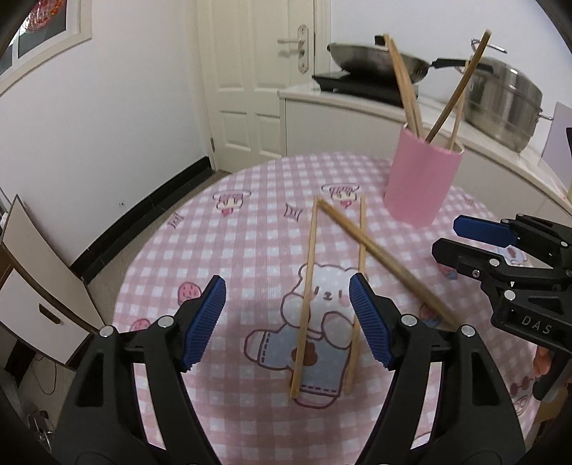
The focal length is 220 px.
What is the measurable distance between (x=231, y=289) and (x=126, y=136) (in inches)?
53.91

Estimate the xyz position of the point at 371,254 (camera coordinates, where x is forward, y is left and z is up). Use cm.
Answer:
(22.1, -8.9, -3.6)

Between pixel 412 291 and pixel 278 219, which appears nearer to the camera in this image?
pixel 412 291

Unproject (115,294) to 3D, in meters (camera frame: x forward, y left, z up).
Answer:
(0.892, 0.949, -0.410)

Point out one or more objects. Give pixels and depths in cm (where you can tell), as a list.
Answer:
- low cabinet (32, 286)
- white counter (357, 104): 44.0 cm
- white door (257, 79): 103.6 cm
- wok (375, 59): 42.5 cm
- steel pot (504, 104)
- pink checked tablecloth (214, 250): 23.0 cm

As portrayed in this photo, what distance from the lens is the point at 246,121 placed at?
1271 mm

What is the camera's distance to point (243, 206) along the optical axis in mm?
282

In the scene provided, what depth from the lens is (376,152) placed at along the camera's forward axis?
1.605 feet

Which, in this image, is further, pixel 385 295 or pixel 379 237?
pixel 379 237

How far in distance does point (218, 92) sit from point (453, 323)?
1546 millimetres

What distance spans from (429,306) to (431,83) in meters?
0.895

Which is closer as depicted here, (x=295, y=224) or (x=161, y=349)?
(x=161, y=349)

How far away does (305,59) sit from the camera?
0.832 metres

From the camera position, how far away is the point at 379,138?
1.521 ft

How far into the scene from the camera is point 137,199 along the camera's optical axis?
4.134ft

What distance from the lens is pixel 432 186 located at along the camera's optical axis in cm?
20.6

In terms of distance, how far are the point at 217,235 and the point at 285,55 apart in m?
1.035

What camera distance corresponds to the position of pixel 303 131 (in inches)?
22.21
